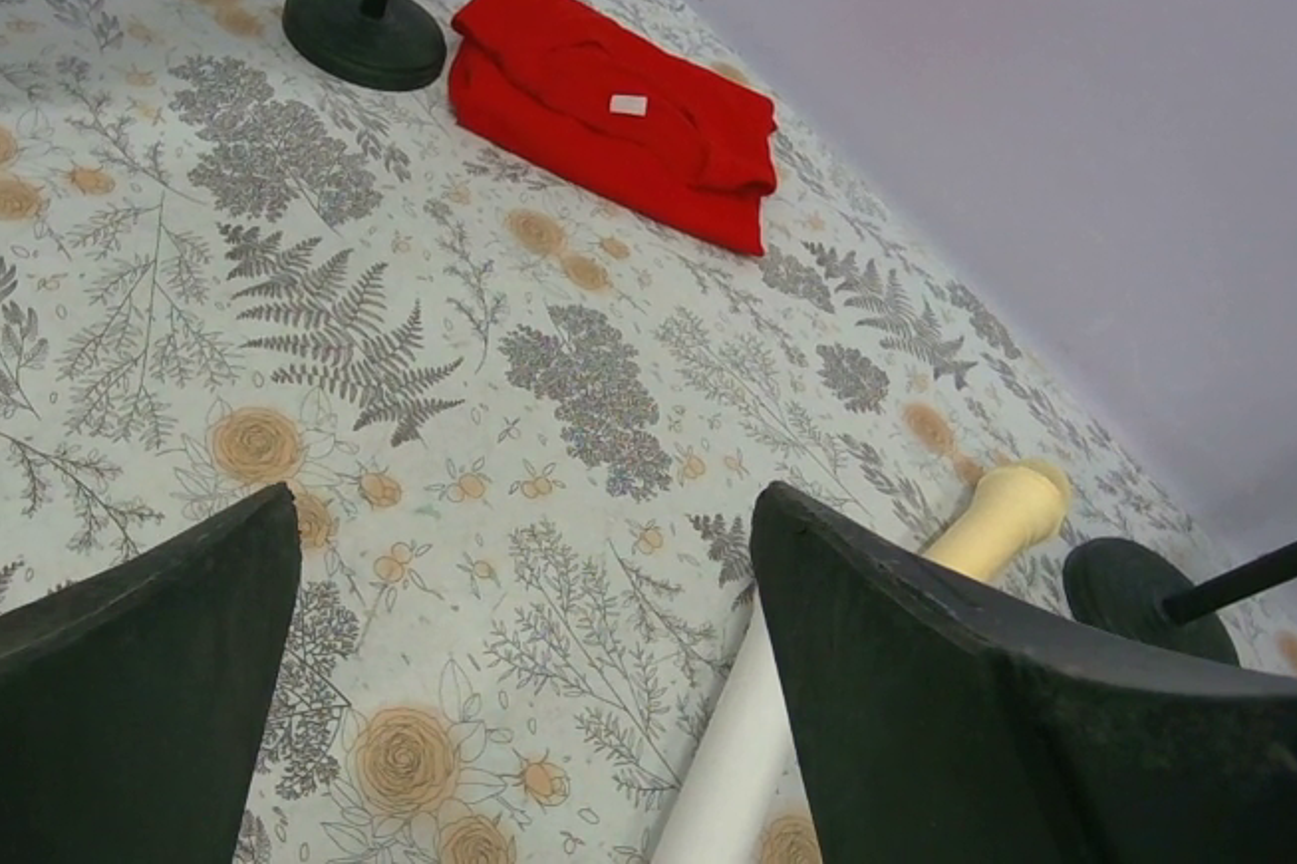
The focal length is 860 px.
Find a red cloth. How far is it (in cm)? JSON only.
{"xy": [676, 159], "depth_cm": 61.5}
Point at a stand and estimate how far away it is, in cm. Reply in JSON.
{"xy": [360, 28], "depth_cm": 57.0}
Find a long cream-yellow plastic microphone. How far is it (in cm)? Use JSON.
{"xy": [1019, 501], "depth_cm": 48.2}
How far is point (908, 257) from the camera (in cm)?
69.5
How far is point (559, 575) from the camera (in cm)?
39.2
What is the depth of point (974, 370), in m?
0.627
